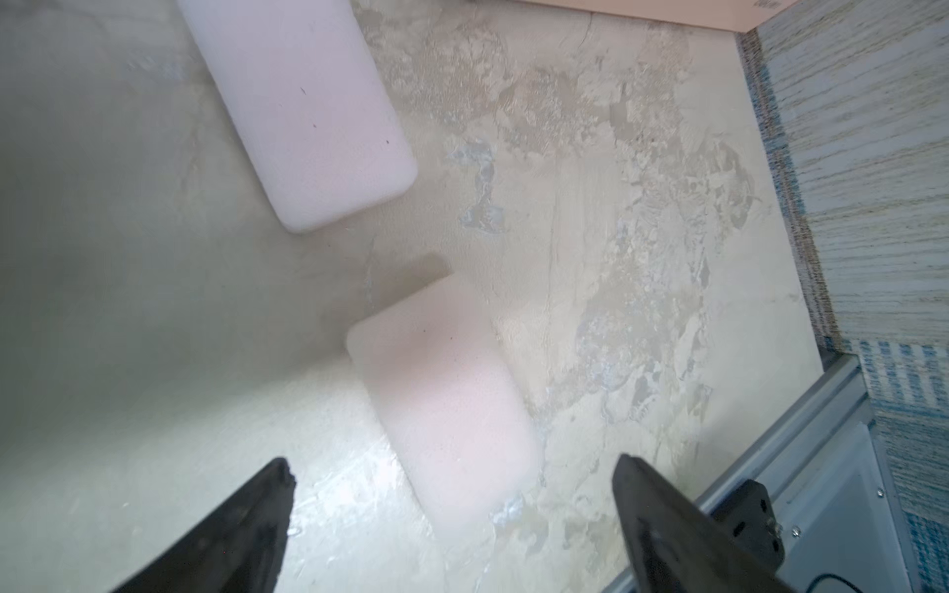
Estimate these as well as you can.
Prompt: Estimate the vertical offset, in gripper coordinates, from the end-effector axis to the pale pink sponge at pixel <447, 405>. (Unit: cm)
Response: 3.4 cm down

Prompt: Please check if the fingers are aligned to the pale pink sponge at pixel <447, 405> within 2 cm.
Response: no

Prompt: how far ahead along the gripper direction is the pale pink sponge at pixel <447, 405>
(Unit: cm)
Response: 5.9 cm

